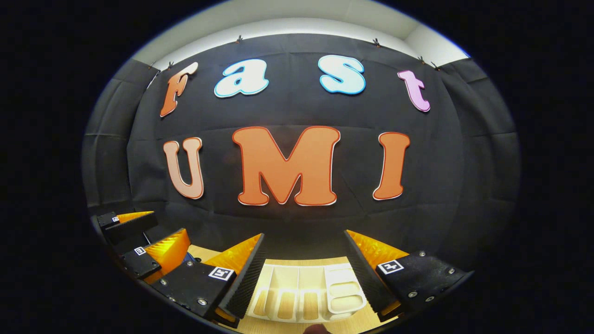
- How far is the point at (319,121) from me, looking through this camera in inches?
- The camera sees the point at (319,121) at a depth of 17.9in.
- Which is further into the scene, the point at (292,64) or the point at (207,266)?
- Between the point at (207,266) and the point at (292,64), the one that lies farther from the camera is the point at (292,64).
- What is the Euclidean distance between the point at (212,92) and the point at (298,101) in inches?
- The distance of the point at (212,92) from the point at (298,101) is about 14.4in.
- What is the depth value of the point at (212,92) in inches?
- From the viewpoint of this photo, the point at (212,92) is 17.7in away.
